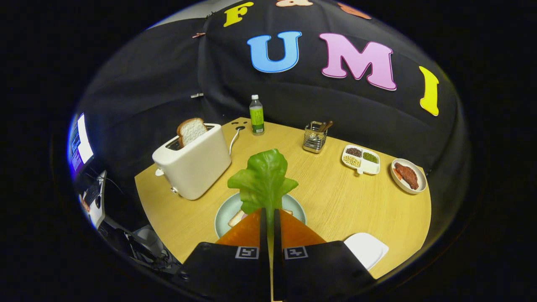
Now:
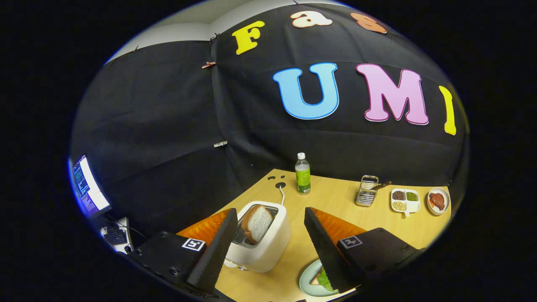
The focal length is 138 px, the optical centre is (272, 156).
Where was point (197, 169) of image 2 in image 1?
[174, 118]
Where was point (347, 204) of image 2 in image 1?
[295, 147]
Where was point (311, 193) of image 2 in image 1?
[264, 135]
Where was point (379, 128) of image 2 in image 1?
[337, 84]
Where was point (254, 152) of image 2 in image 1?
[225, 103]
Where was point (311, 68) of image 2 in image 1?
[279, 34]
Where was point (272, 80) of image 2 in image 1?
[246, 44]
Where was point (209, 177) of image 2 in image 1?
hidden
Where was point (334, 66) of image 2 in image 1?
[299, 33]
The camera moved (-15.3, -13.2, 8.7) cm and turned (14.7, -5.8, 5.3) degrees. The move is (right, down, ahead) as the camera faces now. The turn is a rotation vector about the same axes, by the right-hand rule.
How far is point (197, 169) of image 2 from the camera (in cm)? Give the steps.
Same point in image 1: (174, 118)
Lens distortion: too large to triangulate
Depth: about 79.5 cm
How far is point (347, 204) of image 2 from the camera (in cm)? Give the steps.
Same point in image 1: (295, 147)
Lens distortion: too large to triangulate
Depth: about 45.6 cm
